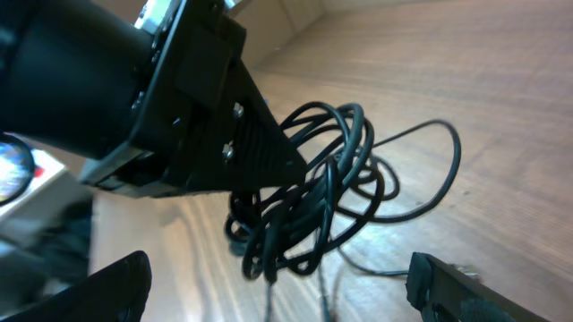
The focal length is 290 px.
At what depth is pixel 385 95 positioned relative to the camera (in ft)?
1.416

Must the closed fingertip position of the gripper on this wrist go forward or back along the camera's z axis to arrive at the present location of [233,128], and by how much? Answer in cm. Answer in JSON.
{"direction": "forward", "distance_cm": 2.9}

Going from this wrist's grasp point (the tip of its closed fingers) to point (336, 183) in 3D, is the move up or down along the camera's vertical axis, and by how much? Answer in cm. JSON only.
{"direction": "up", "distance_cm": 2.4}

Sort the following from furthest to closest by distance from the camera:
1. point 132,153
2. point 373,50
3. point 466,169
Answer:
point 373,50 > point 466,169 > point 132,153

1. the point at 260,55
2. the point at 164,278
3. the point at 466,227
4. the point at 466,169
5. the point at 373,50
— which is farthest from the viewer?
the point at 260,55

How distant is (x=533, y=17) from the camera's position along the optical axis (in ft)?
1.291

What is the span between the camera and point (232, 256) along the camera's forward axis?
35.6cm

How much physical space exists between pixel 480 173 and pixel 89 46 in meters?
0.313

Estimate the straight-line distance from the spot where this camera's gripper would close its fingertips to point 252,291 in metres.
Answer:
0.238

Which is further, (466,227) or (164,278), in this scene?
(164,278)

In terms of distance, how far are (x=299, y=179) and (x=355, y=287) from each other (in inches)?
5.90

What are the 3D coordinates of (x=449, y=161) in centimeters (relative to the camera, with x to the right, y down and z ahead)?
(17.3, 0.1, 30.0)

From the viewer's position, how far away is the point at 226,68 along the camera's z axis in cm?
10.1

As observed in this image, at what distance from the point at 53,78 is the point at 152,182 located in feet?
0.140

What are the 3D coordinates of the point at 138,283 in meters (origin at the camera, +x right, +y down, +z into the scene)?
(-0.044, 0.037, 0.087)

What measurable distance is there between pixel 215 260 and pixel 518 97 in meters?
0.399

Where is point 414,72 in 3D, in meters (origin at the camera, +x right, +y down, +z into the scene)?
(0.198, -0.134, 0.438)

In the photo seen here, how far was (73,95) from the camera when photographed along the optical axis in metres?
0.088

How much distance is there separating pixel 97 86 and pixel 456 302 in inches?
4.69

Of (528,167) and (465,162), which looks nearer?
(528,167)

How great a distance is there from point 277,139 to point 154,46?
71 millimetres

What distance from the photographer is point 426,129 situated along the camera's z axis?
0.347 m

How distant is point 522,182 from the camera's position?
251mm

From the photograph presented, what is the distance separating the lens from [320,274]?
0.283 metres

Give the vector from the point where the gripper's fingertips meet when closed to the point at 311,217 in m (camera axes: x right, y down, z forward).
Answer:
(0.013, -0.008, 0.039)

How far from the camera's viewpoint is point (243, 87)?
129 mm
